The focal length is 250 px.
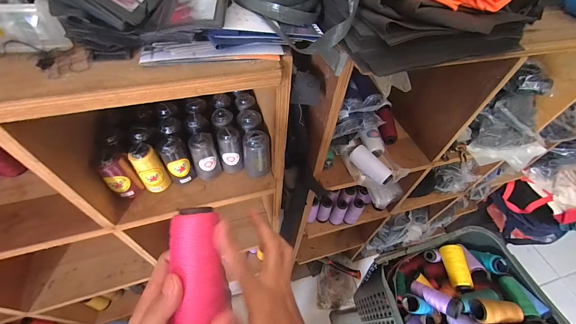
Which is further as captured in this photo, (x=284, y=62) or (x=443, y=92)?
(x=443, y=92)

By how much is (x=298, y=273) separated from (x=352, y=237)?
33.7 centimetres

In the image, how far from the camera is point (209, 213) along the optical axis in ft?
0.74

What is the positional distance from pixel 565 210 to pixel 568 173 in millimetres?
195

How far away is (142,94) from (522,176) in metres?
1.42

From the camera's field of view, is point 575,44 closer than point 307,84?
No

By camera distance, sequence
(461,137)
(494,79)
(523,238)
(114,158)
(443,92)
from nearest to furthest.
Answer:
(114,158), (494,79), (443,92), (461,137), (523,238)

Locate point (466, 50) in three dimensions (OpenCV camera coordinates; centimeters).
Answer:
(26.2, -16.3, 36.5)

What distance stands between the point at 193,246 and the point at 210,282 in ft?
0.11

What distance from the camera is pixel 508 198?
1108 mm

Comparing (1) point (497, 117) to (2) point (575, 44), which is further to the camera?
(1) point (497, 117)

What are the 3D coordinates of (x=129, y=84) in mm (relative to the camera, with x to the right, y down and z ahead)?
(-180, -88, 282)

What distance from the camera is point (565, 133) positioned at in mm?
722

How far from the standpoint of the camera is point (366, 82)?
57.5 cm

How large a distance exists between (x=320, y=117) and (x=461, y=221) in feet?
4.49

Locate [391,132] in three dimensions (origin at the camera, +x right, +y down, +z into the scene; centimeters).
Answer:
(28.7, -8.2, 68.7)

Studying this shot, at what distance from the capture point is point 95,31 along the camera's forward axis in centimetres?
29.5

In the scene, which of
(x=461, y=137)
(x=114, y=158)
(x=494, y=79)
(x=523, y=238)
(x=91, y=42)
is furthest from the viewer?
(x=523, y=238)

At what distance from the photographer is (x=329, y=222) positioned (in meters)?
0.85

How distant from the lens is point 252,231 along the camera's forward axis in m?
0.84

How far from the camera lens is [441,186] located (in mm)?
900

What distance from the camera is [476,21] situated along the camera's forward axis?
0.34 m

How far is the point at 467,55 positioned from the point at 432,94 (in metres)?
0.26
